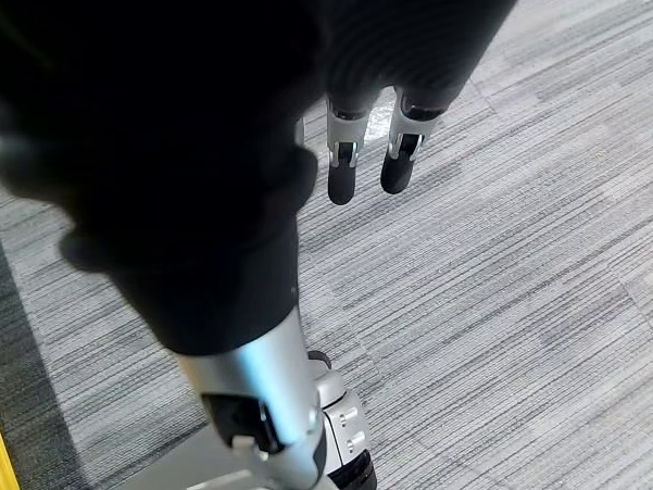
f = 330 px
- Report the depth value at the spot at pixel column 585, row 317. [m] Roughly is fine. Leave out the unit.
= 0.56
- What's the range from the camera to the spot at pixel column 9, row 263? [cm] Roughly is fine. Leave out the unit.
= 51
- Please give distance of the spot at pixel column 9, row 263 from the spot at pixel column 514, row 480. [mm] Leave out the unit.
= 867
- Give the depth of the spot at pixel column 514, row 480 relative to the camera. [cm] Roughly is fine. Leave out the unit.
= 50
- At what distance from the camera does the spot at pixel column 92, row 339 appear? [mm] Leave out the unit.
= 491
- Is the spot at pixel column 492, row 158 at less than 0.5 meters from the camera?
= nope
